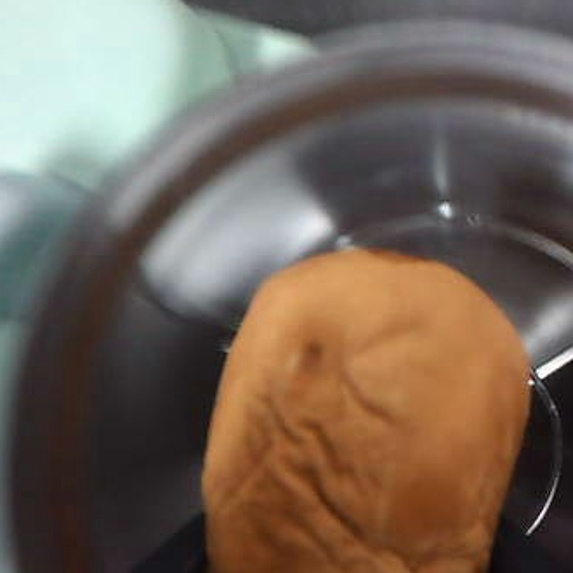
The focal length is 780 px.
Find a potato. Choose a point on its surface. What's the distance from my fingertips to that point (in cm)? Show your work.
Where the fingertips would meet: at (346, 537), depth ≈ 12.3 cm
Potato: at (358, 509), depth ≈ 10.3 cm
Forward = object depth − fingertip depth = 10.3 − 12.3 = -2.0 cm
Right of the fingertips ≈ 0.1 cm
Down from the fingertips ≈ -0.9 cm
Total distance = √(forward² + right² + down²) = √((-2.0)² + 0.1² + (-0.9)²) = 2.2 cm
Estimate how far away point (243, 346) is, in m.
0.11
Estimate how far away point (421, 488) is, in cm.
10.2
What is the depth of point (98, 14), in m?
0.21
